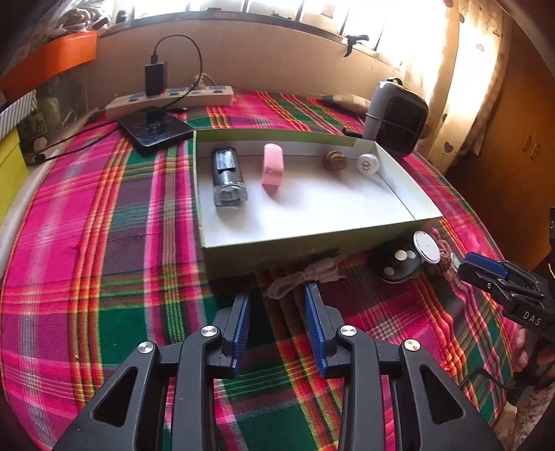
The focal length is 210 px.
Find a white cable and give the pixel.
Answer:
[305,275]

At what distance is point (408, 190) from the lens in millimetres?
225

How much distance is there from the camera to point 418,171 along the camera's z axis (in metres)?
0.338

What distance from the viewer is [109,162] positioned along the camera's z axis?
182 mm

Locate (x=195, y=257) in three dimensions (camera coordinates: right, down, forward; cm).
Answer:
(-5.6, 1.5, 13.9)

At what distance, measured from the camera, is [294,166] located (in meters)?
0.230

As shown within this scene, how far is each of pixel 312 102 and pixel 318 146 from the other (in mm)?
327

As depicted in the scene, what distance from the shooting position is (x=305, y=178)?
219 mm

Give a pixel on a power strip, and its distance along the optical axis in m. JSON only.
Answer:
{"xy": [168, 98], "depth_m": 0.284}

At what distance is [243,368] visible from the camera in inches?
4.01

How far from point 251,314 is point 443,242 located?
0.208 meters

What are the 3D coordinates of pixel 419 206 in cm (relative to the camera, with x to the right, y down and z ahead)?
(17.0, -3.5, 21.3)

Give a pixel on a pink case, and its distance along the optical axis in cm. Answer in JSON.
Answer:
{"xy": [273, 167], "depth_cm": 18.4}

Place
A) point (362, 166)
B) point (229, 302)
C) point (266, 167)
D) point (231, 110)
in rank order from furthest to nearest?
point (231, 110) → point (362, 166) → point (266, 167) → point (229, 302)

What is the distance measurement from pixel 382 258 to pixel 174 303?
0.510 feet

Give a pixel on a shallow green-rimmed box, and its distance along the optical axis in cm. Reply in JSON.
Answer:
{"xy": [312, 239], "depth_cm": 12.7}

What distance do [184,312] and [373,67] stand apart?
766mm

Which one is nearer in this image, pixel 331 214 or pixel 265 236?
pixel 265 236

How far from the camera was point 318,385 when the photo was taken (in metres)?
0.101

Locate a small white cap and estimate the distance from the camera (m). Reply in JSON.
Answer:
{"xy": [368, 163], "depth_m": 0.241}

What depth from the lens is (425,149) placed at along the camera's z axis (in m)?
0.459

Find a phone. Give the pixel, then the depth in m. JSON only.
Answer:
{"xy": [154, 128], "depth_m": 0.226}
